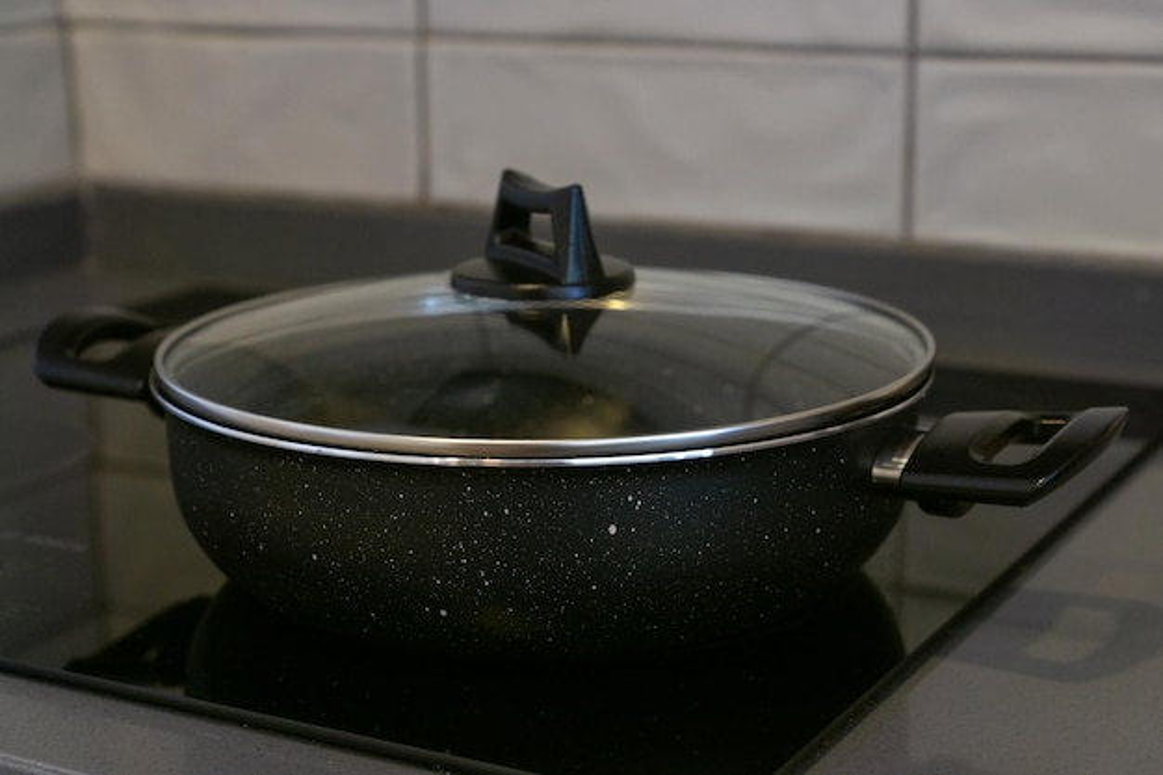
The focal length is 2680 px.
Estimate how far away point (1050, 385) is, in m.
1.275
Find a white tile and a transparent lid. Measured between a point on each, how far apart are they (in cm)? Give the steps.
White tile: pixel (675, 132), depth ≈ 141.6 cm
Transparent lid: pixel (545, 368), depth ≈ 97.3 cm
Difference across the image ≈ 14.2 cm
Depth difference = 141.6 - 97.3 = 44.3 cm
Distance = √(difference across the image² + depth difference²) = √(14.2² + 44.3²) = 46.5 cm
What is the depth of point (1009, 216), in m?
1.329
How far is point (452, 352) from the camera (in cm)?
99.8
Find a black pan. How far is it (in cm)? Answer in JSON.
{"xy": [558, 441], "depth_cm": 88.6}
